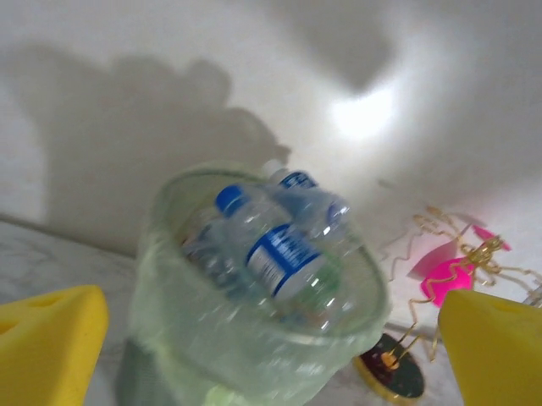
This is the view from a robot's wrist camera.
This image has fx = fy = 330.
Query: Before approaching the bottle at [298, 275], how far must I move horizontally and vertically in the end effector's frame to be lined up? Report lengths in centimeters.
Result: 1.9 cm to the right and 10.6 cm down
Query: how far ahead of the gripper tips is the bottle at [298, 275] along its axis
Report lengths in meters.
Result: 0.131 m
